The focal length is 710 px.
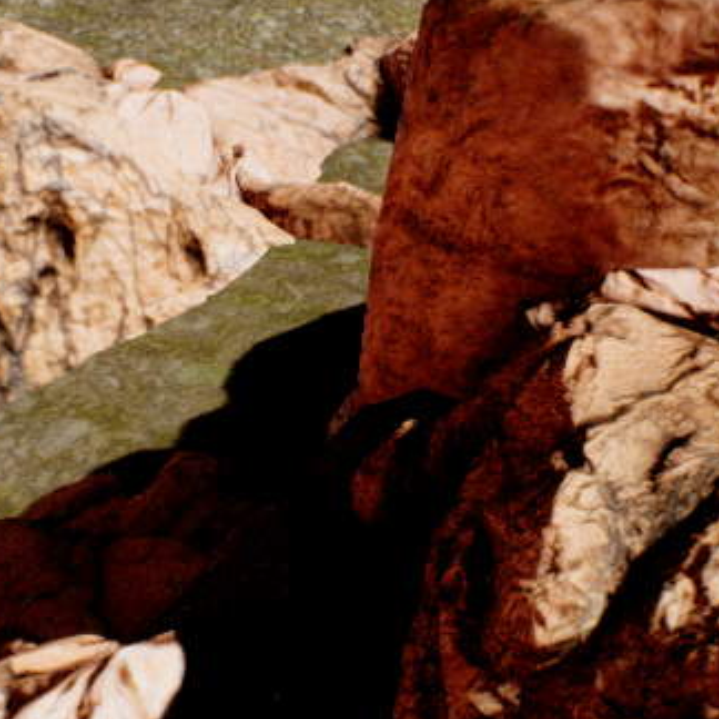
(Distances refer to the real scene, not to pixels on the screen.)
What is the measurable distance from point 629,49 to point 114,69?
33.2 metres

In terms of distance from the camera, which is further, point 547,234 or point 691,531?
point 547,234

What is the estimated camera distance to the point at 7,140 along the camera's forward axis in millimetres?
16623

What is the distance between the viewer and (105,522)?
12.3 m

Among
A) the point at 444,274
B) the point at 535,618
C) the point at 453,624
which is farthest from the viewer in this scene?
the point at 444,274

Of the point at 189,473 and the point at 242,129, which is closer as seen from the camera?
the point at 189,473

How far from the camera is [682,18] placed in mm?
5162

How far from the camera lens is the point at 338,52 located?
38.0 metres

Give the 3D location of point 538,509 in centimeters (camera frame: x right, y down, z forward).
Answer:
(102, 87, 431)

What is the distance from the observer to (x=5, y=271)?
1618 cm

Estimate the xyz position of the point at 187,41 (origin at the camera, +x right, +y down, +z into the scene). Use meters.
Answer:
(-9.40, -17.29, 37.05)

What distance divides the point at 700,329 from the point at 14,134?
54.7ft

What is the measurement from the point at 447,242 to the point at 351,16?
4003cm

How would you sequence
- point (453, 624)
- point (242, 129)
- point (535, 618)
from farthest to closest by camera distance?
point (242, 129), point (453, 624), point (535, 618)

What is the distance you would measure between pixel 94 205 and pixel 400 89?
1848cm

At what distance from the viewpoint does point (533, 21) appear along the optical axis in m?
5.60

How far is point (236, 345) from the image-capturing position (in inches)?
720

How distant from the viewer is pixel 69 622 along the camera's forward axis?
31.2 feet

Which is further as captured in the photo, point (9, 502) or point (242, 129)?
point (242, 129)

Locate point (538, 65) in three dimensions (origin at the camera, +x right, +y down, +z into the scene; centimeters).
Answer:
(135, -228, 557)

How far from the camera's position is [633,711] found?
13.5ft

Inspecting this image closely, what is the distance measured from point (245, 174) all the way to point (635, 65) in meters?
21.5

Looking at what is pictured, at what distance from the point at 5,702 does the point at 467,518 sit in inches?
168
